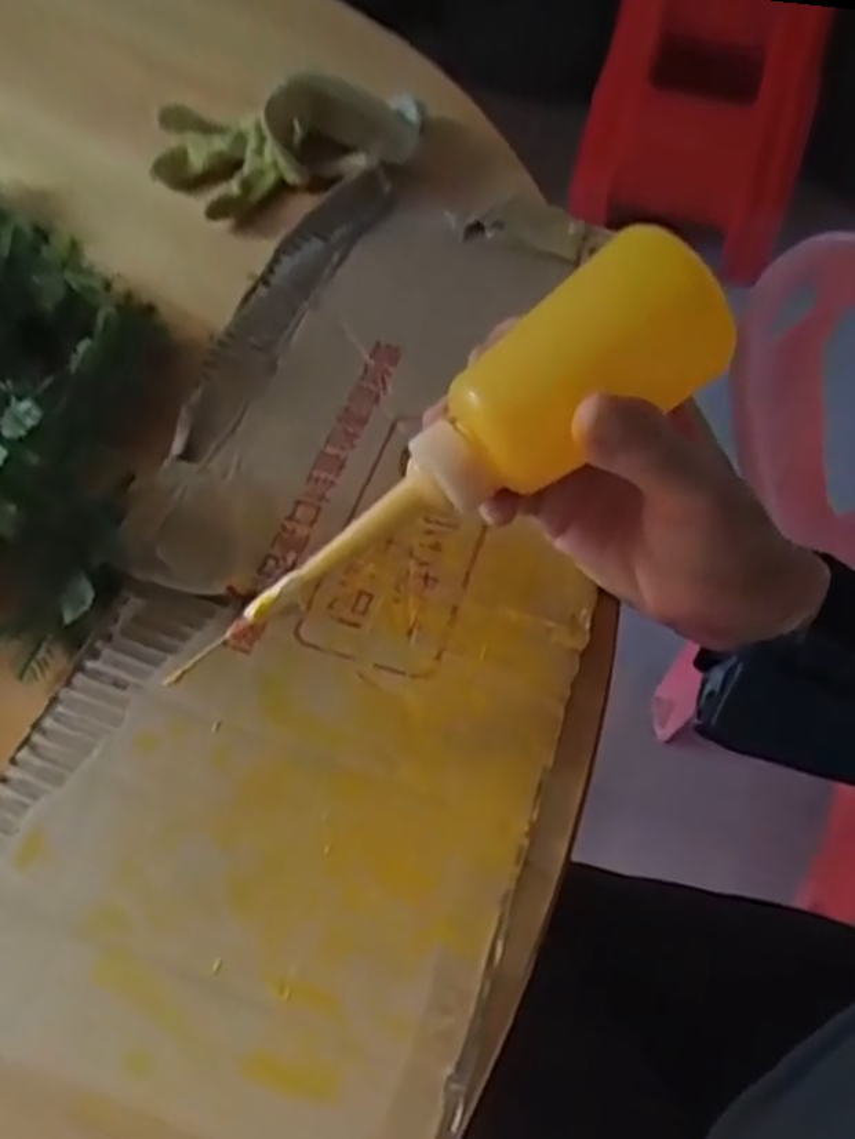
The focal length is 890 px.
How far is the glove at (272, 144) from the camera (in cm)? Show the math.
Endpoints: (151, 175), (422, 107)
True span ~ 15.8 cm
Span in pixels = sqrt((422 - 151)**2 + (175 - 107)**2) = 279 px
Distance = focal length * true span / span in pixels = 890 * 15.8 / 279 = 50.4 cm
